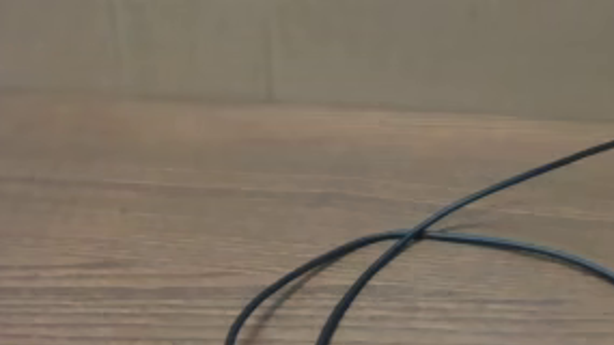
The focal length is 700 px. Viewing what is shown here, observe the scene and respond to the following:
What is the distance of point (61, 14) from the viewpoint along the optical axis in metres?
0.66

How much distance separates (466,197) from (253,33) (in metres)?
0.26

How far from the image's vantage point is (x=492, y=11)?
1.898 feet

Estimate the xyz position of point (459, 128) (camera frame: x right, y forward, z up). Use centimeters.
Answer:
(13.4, 59.9, 3.9)

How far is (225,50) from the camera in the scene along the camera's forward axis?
0.65 metres

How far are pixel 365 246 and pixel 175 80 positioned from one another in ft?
1.00

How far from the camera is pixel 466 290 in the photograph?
406 millimetres

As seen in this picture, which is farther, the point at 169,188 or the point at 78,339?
the point at 169,188

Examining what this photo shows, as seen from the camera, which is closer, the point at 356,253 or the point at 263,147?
the point at 356,253

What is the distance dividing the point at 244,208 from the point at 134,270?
0.09 m

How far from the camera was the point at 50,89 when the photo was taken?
70.5 centimetres

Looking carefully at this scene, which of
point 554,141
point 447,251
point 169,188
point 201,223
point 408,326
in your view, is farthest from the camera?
point 554,141

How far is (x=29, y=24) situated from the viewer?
677 mm

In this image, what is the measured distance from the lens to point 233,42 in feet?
2.10

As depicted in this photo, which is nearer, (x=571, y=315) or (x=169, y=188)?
(x=571, y=315)

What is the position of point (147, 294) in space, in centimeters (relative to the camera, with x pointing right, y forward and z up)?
(-9.0, 41.6, -6.9)

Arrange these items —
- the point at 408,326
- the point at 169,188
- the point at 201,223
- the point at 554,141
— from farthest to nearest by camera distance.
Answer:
the point at 554,141
the point at 169,188
the point at 201,223
the point at 408,326

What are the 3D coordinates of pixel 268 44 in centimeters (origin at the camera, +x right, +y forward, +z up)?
(-3.3, 63.5, 11.7)

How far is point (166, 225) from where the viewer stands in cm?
48.1

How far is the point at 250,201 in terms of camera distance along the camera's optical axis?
50.2 centimetres

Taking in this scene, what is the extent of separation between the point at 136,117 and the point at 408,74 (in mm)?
246

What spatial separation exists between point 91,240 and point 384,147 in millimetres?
235

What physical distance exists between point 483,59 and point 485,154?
0.317ft
